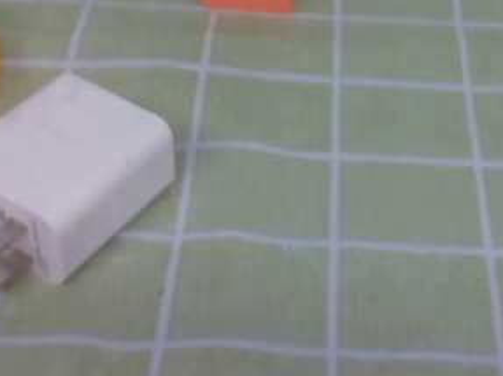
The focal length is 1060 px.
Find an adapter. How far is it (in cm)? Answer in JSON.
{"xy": [60, 174], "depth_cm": 30.9}
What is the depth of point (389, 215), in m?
0.35
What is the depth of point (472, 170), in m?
0.37
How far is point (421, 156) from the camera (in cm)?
37.1
